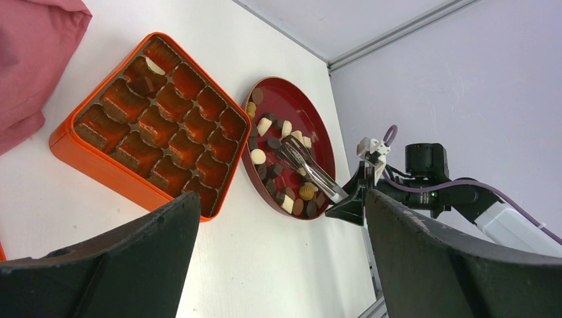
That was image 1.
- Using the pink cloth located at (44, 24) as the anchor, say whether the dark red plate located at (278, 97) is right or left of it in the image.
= right
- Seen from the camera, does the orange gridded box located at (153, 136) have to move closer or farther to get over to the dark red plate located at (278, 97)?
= farther
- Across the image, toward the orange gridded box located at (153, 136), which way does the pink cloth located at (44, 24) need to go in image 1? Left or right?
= right
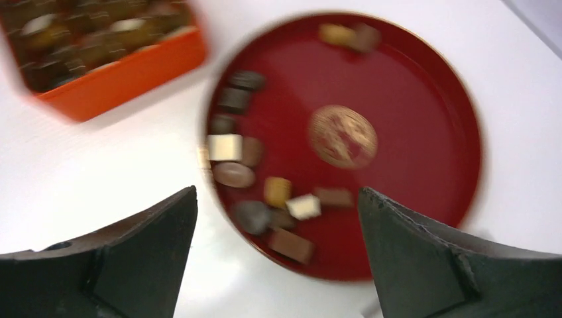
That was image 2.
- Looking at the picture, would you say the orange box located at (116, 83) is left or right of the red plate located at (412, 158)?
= left
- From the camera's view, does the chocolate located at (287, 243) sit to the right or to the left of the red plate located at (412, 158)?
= left
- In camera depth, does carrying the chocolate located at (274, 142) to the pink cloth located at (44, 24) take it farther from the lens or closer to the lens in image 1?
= closer
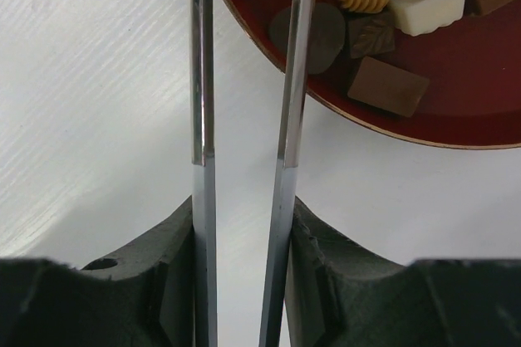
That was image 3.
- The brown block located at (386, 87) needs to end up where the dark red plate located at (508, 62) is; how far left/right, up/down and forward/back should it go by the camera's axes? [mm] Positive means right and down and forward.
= [+68, -15, +10]
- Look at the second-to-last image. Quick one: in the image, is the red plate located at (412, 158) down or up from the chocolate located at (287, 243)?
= up
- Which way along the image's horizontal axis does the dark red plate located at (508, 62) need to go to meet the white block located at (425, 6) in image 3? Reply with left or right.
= left
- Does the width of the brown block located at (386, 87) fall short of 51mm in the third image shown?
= Yes.
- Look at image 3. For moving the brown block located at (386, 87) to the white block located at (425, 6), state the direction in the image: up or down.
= up
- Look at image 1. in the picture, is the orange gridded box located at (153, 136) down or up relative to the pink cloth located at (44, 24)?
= down
